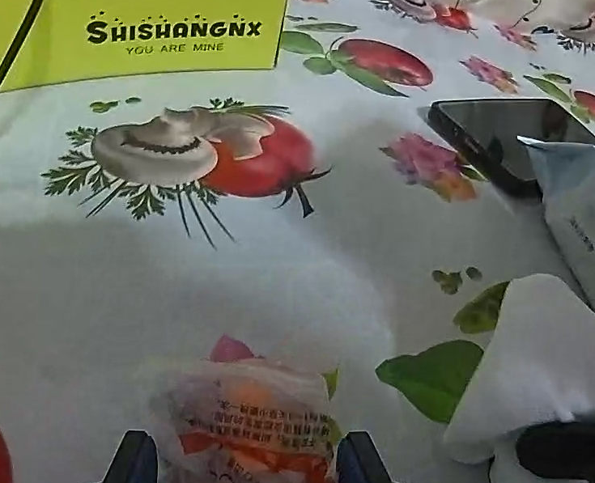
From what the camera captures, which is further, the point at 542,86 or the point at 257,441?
the point at 542,86

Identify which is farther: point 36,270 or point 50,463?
point 36,270

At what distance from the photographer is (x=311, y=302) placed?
0.565 feet

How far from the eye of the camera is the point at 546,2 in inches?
17.88

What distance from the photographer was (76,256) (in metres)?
0.16

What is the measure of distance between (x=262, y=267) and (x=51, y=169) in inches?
3.99

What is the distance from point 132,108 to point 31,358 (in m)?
0.14

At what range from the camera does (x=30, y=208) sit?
175 mm

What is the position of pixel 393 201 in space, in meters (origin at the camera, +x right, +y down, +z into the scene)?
(0.043, -0.019, 0.221)

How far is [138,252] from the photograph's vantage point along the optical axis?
6.73 inches

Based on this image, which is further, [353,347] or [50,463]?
[353,347]

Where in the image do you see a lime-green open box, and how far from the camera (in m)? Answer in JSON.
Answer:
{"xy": [52, 11], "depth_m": 0.209}

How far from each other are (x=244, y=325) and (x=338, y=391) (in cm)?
3.8

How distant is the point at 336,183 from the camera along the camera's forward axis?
0.22 m

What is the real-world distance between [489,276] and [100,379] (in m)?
0.16

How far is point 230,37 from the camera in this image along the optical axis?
0.26m

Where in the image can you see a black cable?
(6,61)

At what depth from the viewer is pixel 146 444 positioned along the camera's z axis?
104mm

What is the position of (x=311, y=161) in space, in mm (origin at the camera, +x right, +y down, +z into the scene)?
(7, -37, 228)
